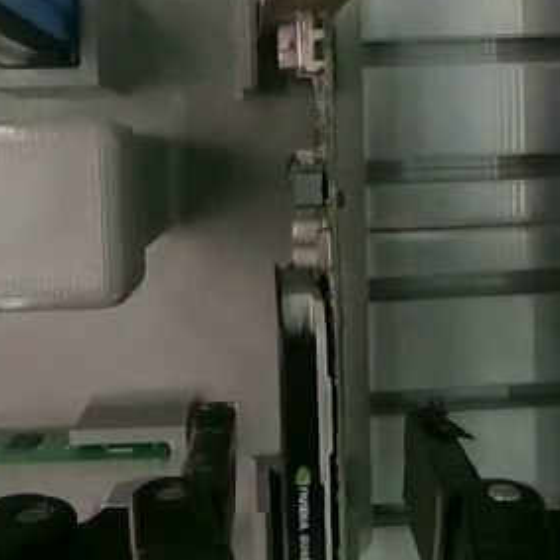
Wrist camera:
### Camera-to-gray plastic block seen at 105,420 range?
~24 cm

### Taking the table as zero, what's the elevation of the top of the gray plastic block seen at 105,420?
~3 cm

